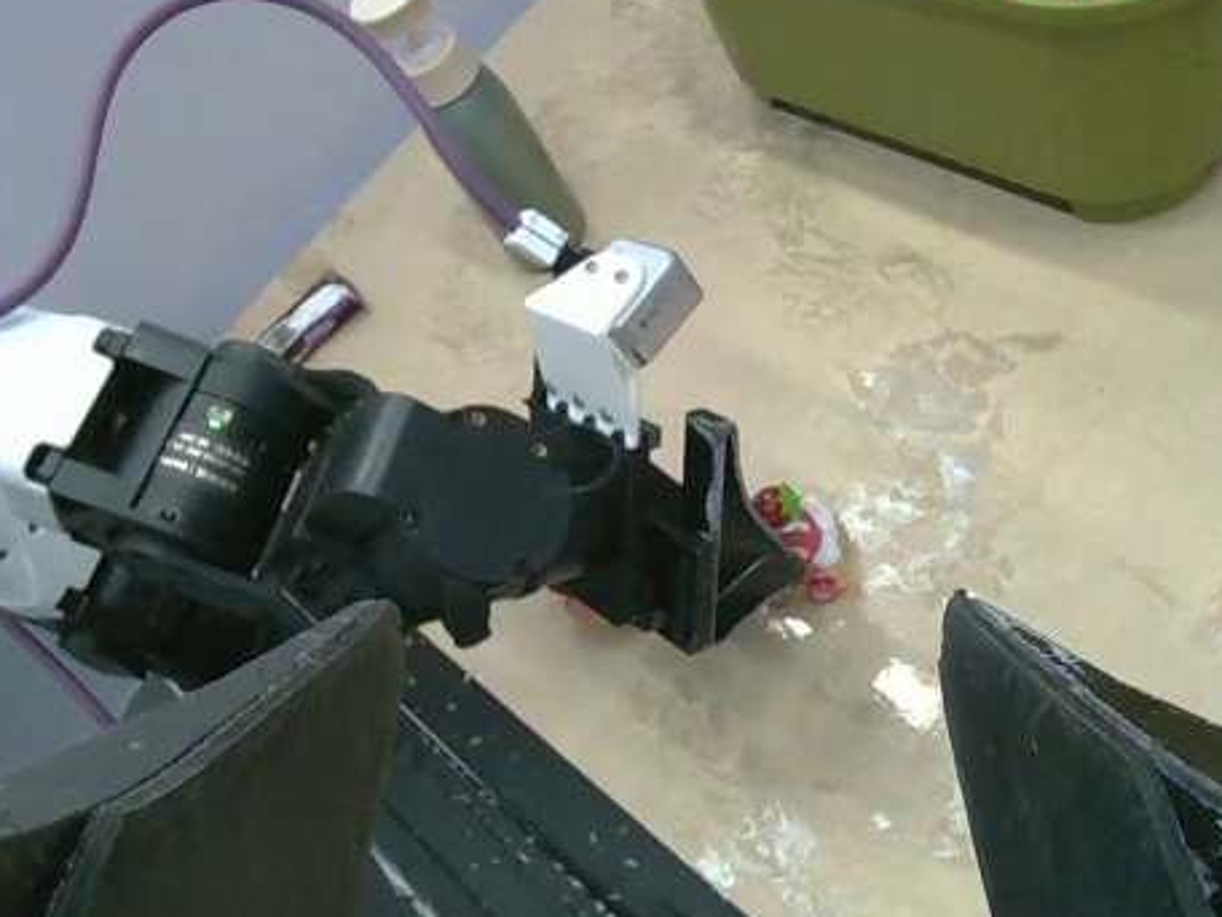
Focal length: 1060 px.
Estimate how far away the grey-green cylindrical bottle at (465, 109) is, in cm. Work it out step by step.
Physical size ≈ 4.3 cm
Endpoints: (446, 126), (499, 81)
Size in pixels = √((499 - 446)² + (126 - 81)²) = 70 px
Distance from the camera = focal length · physical size / size in pixels = 1060 · 4.3 / 70 = 65.1 cm
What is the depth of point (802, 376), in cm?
61.6
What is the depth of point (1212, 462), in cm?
50.6
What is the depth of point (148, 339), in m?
0.33
